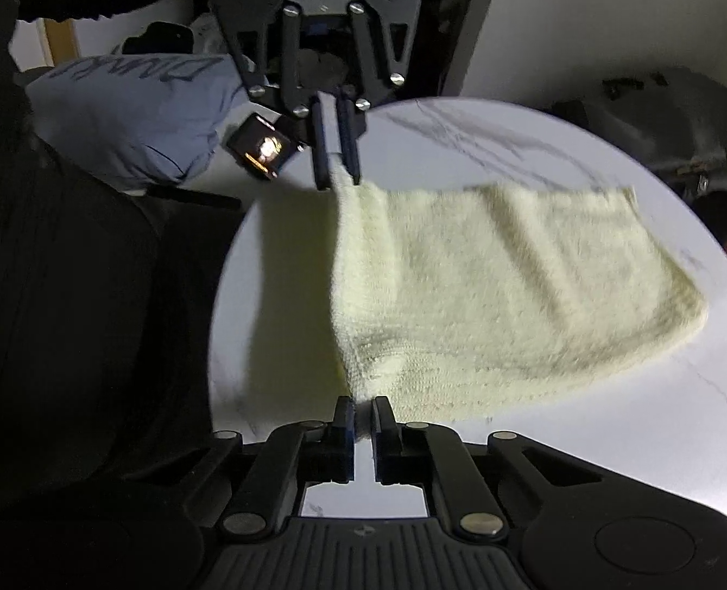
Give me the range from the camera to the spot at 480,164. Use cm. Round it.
33 cm
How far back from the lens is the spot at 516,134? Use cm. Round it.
38 cm
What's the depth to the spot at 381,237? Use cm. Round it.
24 cm
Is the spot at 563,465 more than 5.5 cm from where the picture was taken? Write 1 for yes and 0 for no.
1
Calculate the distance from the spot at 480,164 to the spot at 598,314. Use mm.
173 mm
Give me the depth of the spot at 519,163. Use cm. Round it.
35 cm
